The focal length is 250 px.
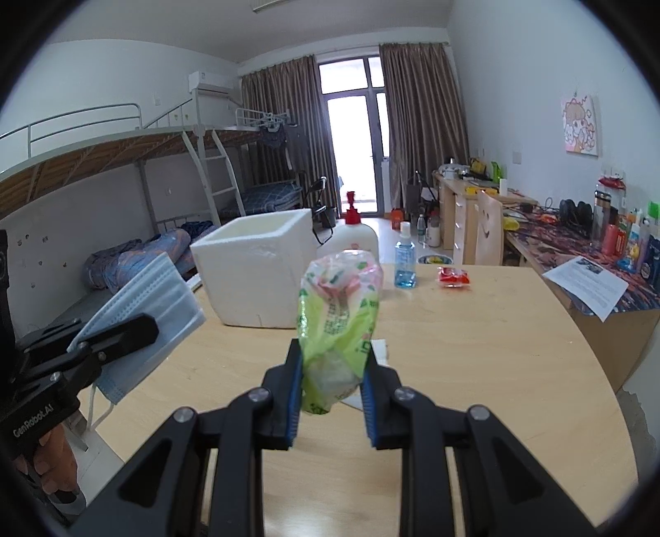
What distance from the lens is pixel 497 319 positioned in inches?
14.03

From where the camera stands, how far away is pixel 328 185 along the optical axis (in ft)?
11.995

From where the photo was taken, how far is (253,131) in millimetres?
2371

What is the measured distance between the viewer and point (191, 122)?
242.6 centimetres

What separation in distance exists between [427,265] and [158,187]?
2.906 meters

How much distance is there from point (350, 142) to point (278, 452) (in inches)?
153.96

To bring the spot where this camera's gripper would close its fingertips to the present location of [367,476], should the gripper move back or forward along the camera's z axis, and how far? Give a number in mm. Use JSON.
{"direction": "forward", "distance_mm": 57}

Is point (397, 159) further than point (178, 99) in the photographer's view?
Yes

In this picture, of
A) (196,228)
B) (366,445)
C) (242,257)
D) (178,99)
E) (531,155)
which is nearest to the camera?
(366,445)

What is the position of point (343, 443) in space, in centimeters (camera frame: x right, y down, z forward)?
(1.4, 16.8, 22.4)

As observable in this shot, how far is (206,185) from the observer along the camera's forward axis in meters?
1.635

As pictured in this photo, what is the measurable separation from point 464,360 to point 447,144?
3519 mm

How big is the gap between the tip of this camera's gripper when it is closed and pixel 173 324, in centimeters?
9.6

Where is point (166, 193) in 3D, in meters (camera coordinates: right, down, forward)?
(-1.897, -1.022, 2.350)

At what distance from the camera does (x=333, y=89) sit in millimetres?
3025

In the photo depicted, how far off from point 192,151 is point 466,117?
127.59 inches

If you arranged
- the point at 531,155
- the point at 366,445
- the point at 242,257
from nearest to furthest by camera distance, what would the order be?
the point at 366,445, the point at 242,257, the point at 531,155

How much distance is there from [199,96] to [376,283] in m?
3.916

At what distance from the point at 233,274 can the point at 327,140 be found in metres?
3.600

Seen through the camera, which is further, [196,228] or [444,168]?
[444,168]

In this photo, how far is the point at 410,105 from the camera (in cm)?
269.6

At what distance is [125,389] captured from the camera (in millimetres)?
106

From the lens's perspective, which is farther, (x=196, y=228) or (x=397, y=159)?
(x=397, y=159)

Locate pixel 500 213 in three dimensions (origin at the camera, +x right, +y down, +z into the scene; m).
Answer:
(0.578, -0.233, 0.700)

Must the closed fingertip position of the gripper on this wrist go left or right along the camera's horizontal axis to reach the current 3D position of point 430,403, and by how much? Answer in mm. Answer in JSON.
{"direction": "right", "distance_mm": 32}

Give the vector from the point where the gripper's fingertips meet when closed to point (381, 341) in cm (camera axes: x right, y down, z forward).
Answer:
(7.2, 5.0, 22.2)

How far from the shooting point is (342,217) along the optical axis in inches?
154.20
